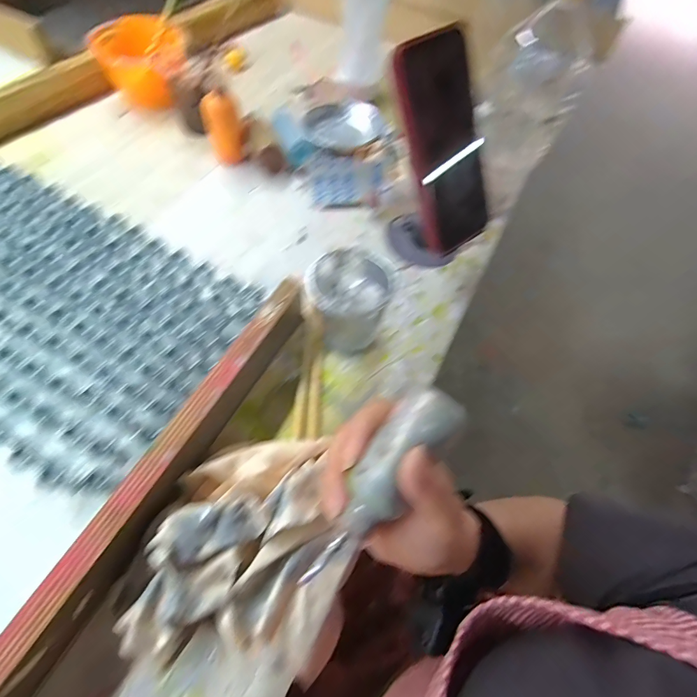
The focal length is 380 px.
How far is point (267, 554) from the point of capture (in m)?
0.245

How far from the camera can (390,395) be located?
0.322 metres

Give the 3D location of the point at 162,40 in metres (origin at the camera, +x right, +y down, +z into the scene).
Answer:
(-0.242, -0.401, 0.494)

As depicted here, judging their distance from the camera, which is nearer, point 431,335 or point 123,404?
point 123,404

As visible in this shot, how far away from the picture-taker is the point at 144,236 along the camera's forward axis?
1.182 ft

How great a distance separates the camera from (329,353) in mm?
329

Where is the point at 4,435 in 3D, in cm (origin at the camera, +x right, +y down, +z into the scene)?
(-23.4, 5.9, 25.8)

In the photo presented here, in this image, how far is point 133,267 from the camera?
0.337m

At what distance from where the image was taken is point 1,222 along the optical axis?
352mm

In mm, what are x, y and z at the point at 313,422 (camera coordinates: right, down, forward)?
(-28, 59, 304)

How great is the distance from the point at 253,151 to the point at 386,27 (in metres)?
0.430

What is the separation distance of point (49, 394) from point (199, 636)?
0.195 meters

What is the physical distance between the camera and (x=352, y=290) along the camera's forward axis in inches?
12.62

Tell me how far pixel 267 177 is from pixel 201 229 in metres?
0.105

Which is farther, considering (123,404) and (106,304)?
(106,304)

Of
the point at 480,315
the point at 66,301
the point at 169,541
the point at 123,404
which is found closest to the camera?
the point at 169,541

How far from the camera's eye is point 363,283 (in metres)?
0.319

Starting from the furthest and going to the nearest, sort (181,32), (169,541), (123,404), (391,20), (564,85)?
(391,20) > (181,32) > (564,85) > (123,404) > (169,541)

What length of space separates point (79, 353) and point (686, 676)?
1.271 ft

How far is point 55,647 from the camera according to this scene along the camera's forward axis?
0.211 m

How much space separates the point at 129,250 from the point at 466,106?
1.065ft

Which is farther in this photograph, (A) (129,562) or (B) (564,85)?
(B) (564,85)

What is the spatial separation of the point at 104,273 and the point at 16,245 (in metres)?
0.088
